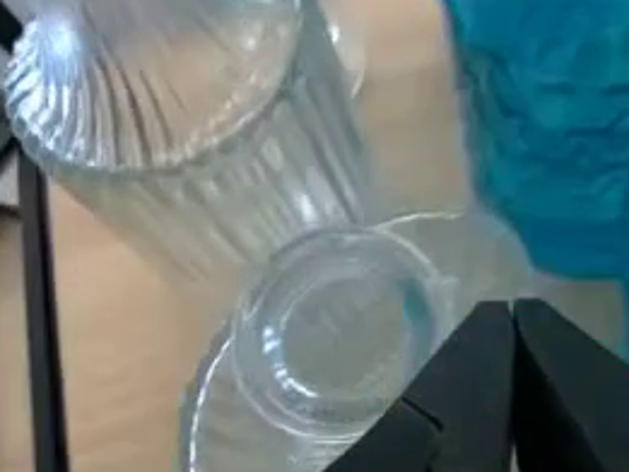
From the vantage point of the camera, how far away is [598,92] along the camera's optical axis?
129 mm

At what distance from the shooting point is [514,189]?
6.54 inches

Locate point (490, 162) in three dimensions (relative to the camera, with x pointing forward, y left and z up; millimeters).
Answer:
(166, -38, 16)

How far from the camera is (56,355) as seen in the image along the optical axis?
0.832 ft

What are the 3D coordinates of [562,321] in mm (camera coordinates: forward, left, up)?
(93, -31, -11)

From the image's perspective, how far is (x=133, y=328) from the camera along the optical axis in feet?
0.728

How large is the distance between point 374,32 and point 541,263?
3.94 inches

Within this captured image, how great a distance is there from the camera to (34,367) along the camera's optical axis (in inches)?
9.94

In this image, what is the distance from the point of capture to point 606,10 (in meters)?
0.124

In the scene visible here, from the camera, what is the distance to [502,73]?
0.136 m

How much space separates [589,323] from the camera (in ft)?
0.618

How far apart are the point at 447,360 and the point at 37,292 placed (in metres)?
0.206

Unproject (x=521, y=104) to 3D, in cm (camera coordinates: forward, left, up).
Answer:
(14.0, -3.8, 2.4)

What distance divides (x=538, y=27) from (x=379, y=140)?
0.335ft

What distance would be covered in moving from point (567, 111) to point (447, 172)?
0.276 feet

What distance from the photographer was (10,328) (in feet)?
0.894
